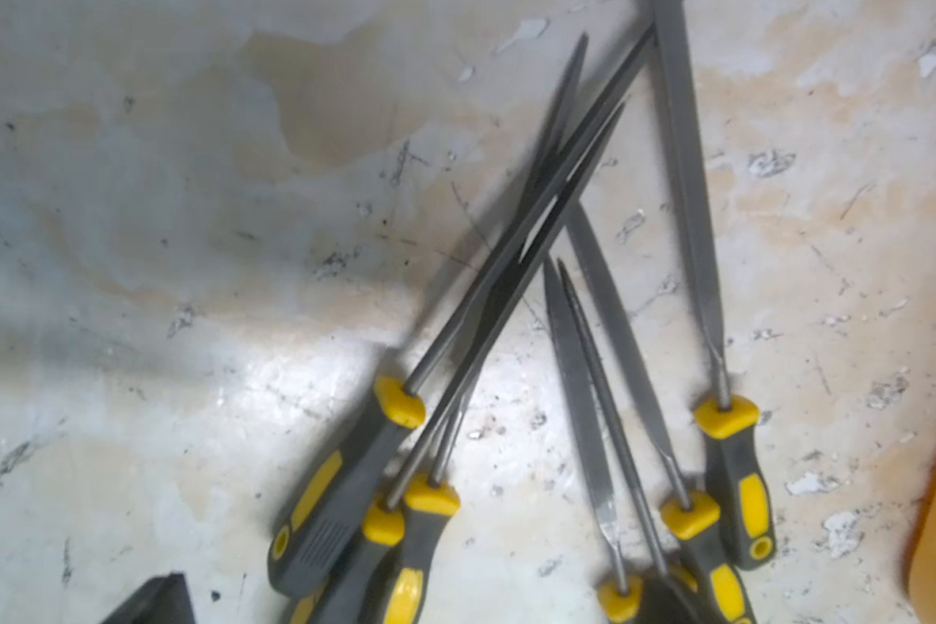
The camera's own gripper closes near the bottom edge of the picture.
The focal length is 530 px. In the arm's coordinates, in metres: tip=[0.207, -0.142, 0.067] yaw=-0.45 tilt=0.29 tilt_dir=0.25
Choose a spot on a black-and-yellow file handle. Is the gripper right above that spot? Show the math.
Black-and-yellow file handle: pixel (324, 515)
Going straight down, the gripper lands at: (389, 460)
Gap right in the picture ≈ -0.017 m
Gap up in the picture ≈ -0.011 m
Picture right, in the arm's axes = (cos(yaw), sin(yaw)) = (cos(-0.45), sin(-0.45)) = (0.900, -0.435)
Picture up, in the arm's axes = (-sin(yaw), cos(yaw)) = (0.435, 0.900)
Move = gap right × picture right + gap up × picture up = -0.017 × (0.900, -0.435) + (-0.011) × (0.435, 0.900) = (-0.020, -0.003) m
Target = tip + move = (0.207, -0.142) + (-0.020, -0.003) = (0.187, -0.145) m
Distance to move = √((-0.020)² + (-0.003)²) = 0.02022 m
Lined up (within 0.02 m)? 0.02022 ≥ 0.02, so no
